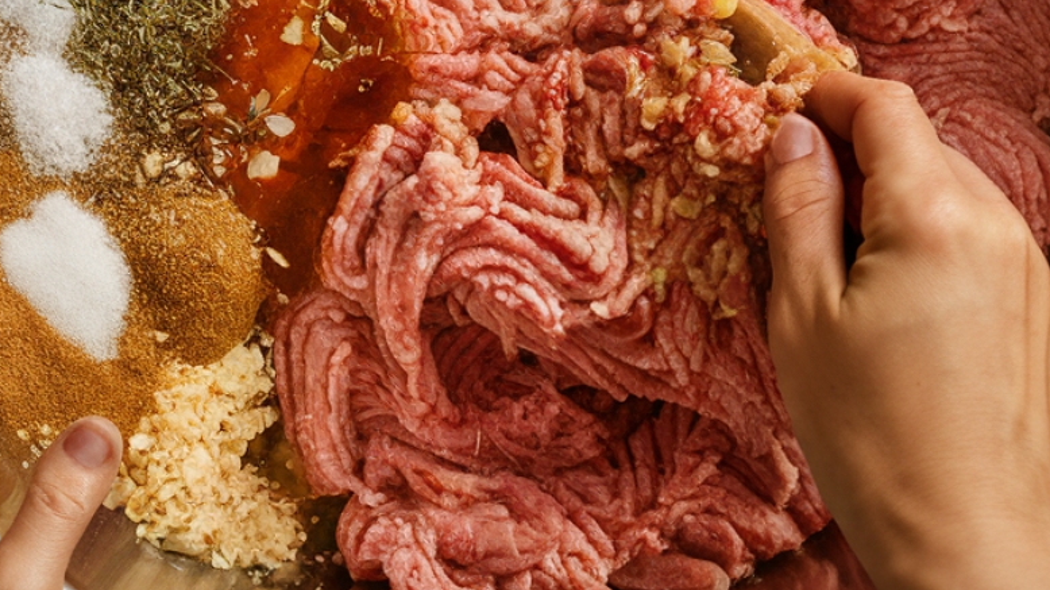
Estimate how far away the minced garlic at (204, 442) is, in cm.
71.1
